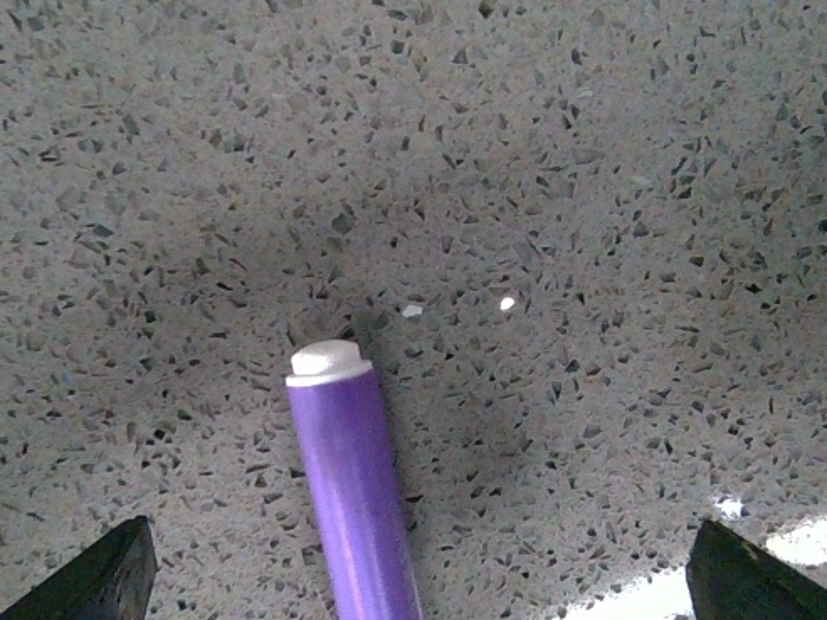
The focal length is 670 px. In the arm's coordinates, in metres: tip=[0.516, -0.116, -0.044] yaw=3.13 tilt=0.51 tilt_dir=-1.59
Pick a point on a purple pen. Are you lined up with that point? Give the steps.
Purple pen: at (368, 565)
Going straight down, the gripper lands at: (402, 525)
Gap right in the picture ≈ -0.006 m
Gap up in the picture ≈ -0.007 m
Picture right, in the arm's axes = (cos(yaw), sin(yaw)) = (cos(3.13), sin(3.13)) = (-1.000, 0.012)
Picture up, in the arm's axes = (-sin(yaw), cos(yaw)) = (-0.012, -1.000)
Move = gap right × picture right + gap up × picture up = -0.006 × (-1.000, 0.012) + (-0.007) × (-0.012, -1.000) = (0.006, 0.007) m
New position = tip + move = (0.516, -0.116) + (0.006, 0.007) = (0.522, -0.109) m
Distance to move = √(0.006² + 0.007²) = 0.009 m
Lined up (within 0.02 m)? 0.009 < 0.02, so yes
